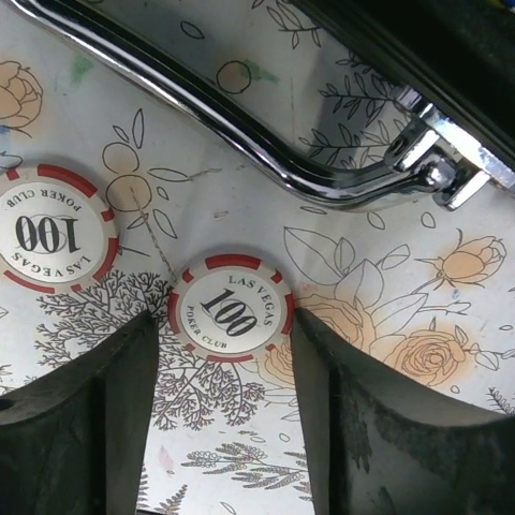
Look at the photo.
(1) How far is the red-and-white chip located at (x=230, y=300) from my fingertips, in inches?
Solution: 0.3 inches
